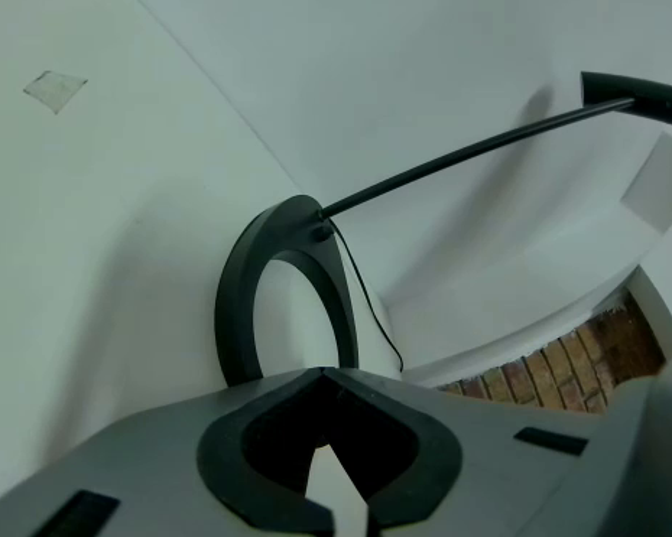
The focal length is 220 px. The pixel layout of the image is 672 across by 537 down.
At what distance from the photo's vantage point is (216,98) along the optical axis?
15.2 cm

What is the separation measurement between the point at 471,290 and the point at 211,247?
45.4 centimetres

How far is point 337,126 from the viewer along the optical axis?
208mm

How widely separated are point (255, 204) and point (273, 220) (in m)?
0.03

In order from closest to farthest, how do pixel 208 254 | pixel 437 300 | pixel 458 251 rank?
pixel 208 254
pixel 458 251
pixel 437 300

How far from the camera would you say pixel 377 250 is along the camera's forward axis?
0.35 meters

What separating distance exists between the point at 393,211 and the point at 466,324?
0.26m

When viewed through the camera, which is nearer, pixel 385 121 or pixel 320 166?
pixel 385 121

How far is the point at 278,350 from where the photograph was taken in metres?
0.13

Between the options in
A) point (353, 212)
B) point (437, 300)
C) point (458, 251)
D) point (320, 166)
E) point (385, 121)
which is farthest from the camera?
point (437, 300)

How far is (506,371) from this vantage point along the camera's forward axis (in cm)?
42.6

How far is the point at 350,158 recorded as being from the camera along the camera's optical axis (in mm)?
237

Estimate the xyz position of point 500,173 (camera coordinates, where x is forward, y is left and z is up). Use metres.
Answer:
(0.257, -0.234, 0.131)

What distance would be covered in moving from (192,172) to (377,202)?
0.23 metres

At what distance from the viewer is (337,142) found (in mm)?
222

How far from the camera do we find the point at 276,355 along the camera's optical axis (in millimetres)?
123

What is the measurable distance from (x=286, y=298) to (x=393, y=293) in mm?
332

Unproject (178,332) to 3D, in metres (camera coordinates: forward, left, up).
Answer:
(0.073, 0.063, -0.026)

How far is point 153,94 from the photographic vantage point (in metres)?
0.09

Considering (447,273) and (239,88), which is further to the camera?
(447,273)

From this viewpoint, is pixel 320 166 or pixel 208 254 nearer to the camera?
pixel 208 254

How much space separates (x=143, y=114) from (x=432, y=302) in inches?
19.34

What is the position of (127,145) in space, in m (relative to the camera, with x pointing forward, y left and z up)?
(0.069, 0.099, 0.060)
